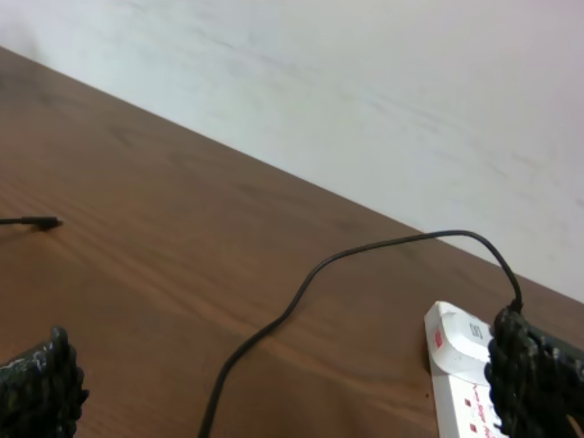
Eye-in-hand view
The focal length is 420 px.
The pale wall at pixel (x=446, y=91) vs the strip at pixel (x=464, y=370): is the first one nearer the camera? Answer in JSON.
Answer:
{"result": false}
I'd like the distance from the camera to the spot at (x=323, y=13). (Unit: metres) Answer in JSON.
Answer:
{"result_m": 0.526}
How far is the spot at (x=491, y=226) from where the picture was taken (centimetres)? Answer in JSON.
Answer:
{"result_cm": 60.2}
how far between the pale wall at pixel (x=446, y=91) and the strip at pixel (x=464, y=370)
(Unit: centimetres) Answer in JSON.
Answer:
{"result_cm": 35.4}
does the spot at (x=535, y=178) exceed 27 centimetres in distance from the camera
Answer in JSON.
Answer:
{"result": true}
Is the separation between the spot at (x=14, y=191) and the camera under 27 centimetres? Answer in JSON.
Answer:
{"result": false}
